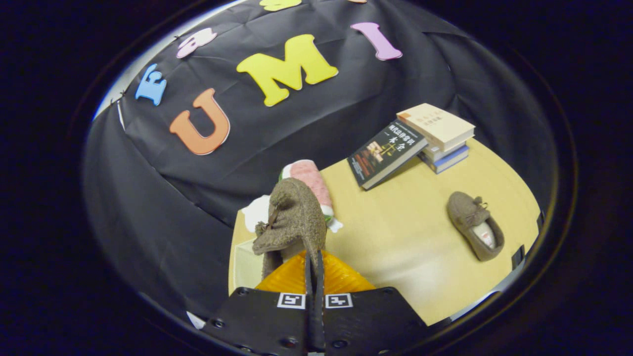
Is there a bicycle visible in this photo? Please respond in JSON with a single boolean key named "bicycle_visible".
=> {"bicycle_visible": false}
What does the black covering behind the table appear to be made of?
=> The black covering appears to be made of fabric.
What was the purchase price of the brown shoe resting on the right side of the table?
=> The price of the shoe cannot be determined from the photo.
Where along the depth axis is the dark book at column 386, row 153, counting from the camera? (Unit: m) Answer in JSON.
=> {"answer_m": 0.481}
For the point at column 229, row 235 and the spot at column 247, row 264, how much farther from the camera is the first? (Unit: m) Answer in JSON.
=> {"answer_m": 0.575}
